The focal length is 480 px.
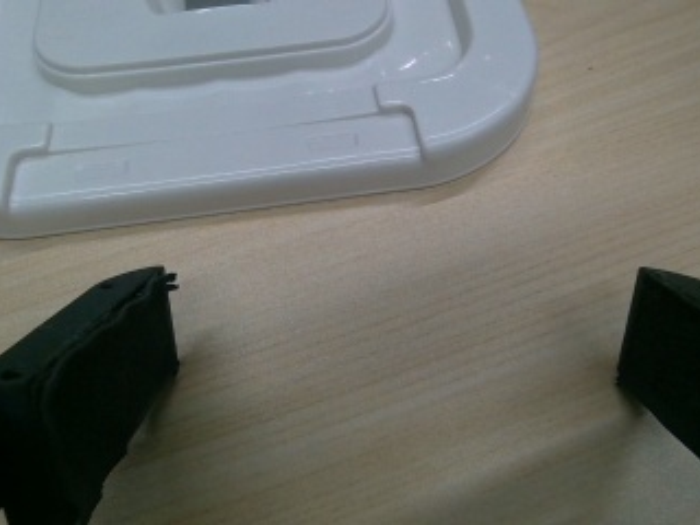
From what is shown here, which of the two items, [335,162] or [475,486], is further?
[335,162]

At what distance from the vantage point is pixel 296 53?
12.3 cm

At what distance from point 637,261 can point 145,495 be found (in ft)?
0.37

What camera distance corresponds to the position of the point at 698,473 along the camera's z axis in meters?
0.09

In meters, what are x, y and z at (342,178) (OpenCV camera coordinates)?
(-0.002, -0.019, 0.109)

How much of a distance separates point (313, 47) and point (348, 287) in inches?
2.56

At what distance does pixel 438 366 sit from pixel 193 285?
5.6cm

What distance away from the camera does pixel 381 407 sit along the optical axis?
92 millimetres

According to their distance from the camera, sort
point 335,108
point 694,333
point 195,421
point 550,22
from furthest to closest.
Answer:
1. point 550,22
2. point 335,108
3. point 195,421
4. point 694,333

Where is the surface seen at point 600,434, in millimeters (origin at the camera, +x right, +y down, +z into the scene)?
(48, 33, 90)

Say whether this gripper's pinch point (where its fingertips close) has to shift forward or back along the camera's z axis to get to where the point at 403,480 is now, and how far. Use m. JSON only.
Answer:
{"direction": "back", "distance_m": 0.027}

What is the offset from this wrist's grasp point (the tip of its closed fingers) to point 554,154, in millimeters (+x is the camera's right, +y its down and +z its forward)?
(41, -35, 6)

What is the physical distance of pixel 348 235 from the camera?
110 millimetres

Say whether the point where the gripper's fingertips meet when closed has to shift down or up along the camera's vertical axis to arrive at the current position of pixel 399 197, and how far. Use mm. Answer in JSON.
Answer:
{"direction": "up", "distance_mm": 23}

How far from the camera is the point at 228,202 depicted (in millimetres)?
109

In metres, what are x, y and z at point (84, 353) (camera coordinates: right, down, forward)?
(-0.035, 0.012, 0.063)

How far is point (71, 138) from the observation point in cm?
11.0

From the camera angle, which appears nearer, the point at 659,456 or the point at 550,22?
the point at 659,456

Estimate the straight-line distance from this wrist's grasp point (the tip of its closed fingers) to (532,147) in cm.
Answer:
5.2

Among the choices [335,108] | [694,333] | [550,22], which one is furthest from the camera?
[550,22]

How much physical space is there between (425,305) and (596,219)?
4.7cm

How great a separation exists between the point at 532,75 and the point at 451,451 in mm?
91

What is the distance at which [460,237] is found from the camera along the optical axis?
109 mm

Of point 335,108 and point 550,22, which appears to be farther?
point 550,22

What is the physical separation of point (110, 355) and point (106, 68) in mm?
86

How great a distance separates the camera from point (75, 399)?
0.202ft

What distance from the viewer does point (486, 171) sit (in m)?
0.12
